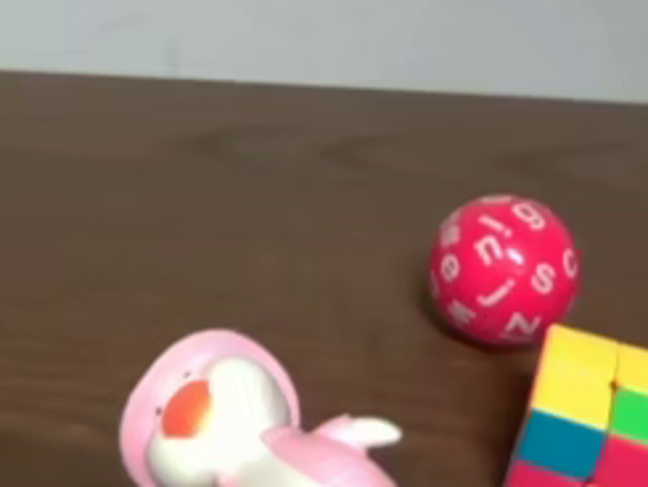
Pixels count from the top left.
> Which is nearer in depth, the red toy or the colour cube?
colour cube
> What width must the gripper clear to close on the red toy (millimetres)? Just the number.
59
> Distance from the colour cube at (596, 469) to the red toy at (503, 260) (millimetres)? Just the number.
94
